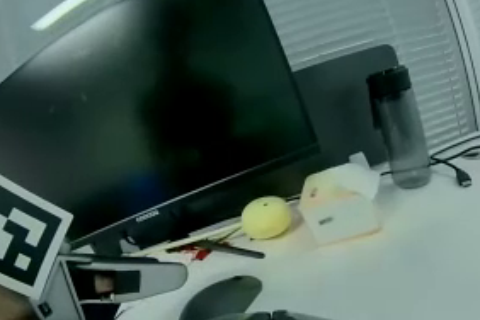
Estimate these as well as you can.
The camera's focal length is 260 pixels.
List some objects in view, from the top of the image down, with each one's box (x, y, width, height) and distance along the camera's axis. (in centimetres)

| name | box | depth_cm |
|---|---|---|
| grey water bottle | [366, 65, 65, 124] | 37.5 |
| white tissue pack | [300, 163, 81, 82] | 32.3 |
| yellow round fruit | [242, 196, 51, 44] | 40.4 |

